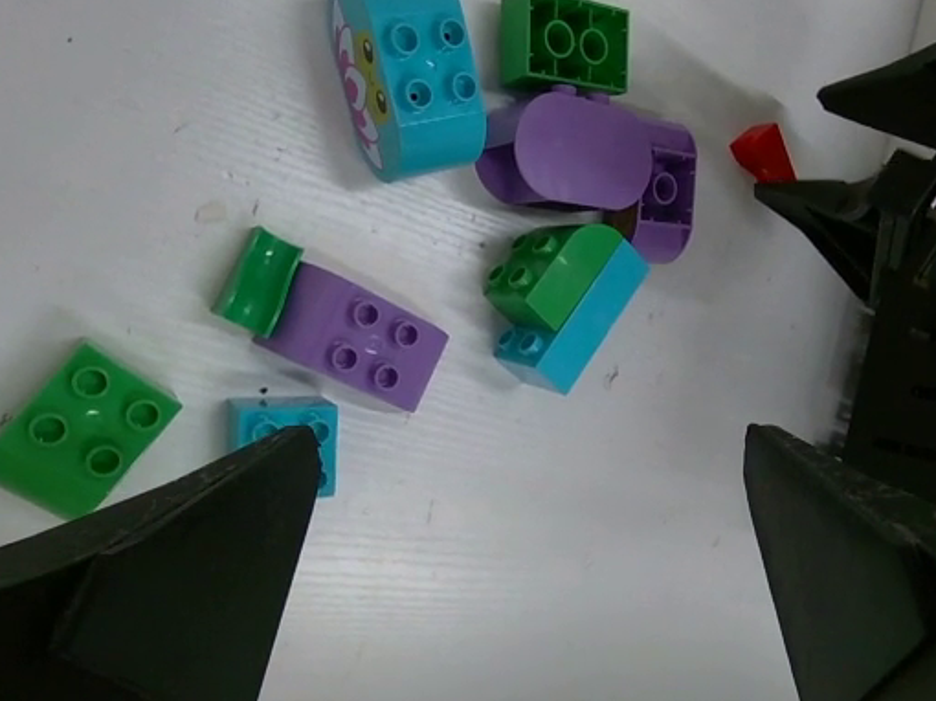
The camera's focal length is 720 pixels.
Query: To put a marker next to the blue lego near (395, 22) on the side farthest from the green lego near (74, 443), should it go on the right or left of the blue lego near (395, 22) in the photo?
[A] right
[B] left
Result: [A] right
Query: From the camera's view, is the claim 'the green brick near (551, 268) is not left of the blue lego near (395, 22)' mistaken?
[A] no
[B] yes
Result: [A] no
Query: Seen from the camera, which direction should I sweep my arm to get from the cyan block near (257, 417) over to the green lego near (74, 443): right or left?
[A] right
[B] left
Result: [B] left
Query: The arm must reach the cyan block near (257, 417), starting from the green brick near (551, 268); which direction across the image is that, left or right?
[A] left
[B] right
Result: [A] left
